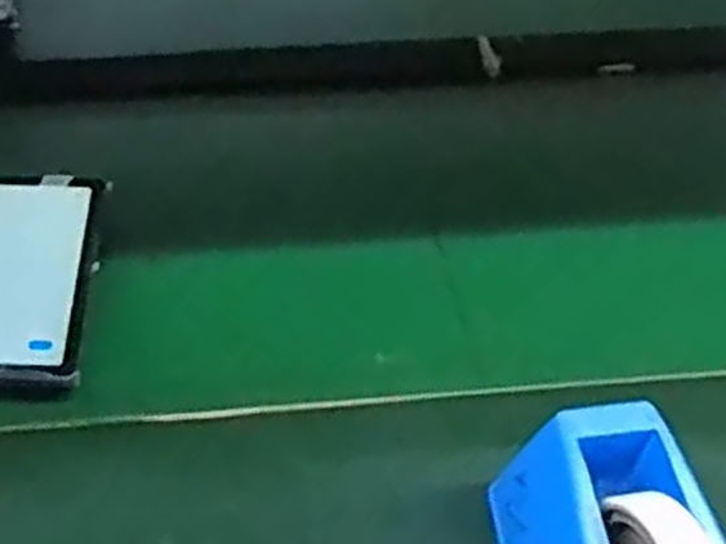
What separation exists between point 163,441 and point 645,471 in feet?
0.821

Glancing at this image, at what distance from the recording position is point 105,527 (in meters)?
0.515

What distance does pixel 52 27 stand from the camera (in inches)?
31.32

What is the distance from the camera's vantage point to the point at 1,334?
0.596 m

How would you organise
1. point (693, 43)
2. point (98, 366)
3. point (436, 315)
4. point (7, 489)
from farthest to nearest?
point (693, 43), point (436, 315), point (98, 366), point (7, 489)

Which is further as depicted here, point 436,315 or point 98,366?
point 436,315

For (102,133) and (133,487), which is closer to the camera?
(133,487)

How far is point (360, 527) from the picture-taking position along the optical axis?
53.2cm

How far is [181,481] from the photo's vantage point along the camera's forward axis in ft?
1.766

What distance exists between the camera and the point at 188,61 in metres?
0.785

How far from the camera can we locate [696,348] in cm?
70.6

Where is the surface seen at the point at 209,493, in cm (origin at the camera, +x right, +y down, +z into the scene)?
(-8.3, 11.9, 53.6)

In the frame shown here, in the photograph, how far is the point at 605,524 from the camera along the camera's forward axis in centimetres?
47.5

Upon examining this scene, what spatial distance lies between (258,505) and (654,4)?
2.101 feet

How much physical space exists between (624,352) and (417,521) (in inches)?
9.49

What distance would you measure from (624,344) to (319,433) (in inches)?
9.69

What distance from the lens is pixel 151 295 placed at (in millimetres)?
640

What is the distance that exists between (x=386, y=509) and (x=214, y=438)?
4.05 inches

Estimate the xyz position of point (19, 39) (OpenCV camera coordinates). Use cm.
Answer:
(-27.8, -18.9, 78.6)

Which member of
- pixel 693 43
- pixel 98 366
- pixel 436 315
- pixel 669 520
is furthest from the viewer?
pixel 693 43

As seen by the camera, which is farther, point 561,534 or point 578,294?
point 578,294

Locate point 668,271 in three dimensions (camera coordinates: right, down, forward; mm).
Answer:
(207, -1, 723)

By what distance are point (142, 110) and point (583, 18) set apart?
1.377 feet
